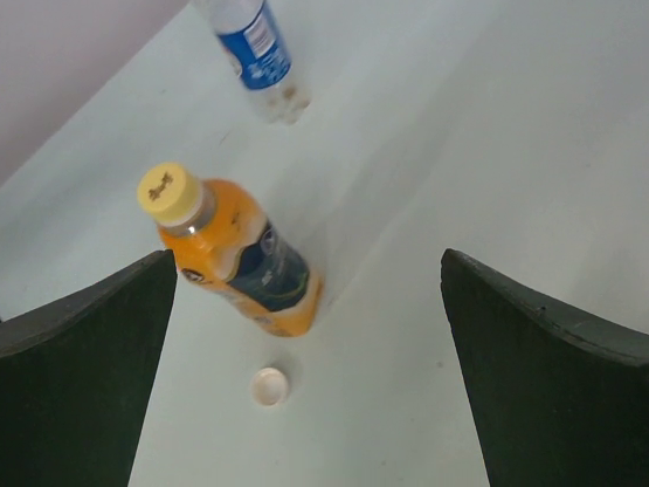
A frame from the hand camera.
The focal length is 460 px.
Input: Which way, left or right, should the small white cap seen at <270, 386> be dragged across the image to reach the yellow-orange cap seen at <168, 193>?
Output: left
Input: In the camera image, which side of the gripper is the bottle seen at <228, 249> on: left or right?
Output: left
Input: On screen, relative to the small white cap seen at <270, 386>, is the yellow-orange cap seen at <168, 193> up or down?
Output: up
Input: is the bottle down or up from the small white cap seen at <270, 386> in the photo? one word answer
Output: up
Input: How does the small white cap seen at <270, 386> compare with the bottle in distance from the camera? Answer closer or farther.
Output: farther
Input: Along the camera's depth axis, is the yellow-orange cap seen at <168, 193> farther or closer than the small white cap seen at <270, 386>?
Output: closer
